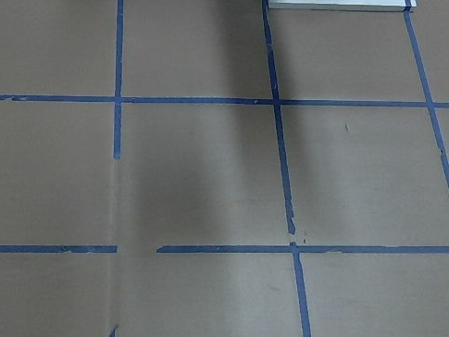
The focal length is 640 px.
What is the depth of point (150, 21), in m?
1.05
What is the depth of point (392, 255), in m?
0.86
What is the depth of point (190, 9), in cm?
105.6
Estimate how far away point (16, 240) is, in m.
0.85
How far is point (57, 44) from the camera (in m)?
1.02
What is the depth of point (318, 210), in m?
0.90
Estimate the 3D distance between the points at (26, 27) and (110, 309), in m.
0.48
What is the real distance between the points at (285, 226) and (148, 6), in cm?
43.5
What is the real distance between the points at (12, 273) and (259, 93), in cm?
45.0
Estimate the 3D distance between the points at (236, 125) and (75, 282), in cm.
32.8
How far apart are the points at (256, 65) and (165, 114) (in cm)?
17.5
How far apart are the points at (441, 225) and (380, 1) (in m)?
0.41
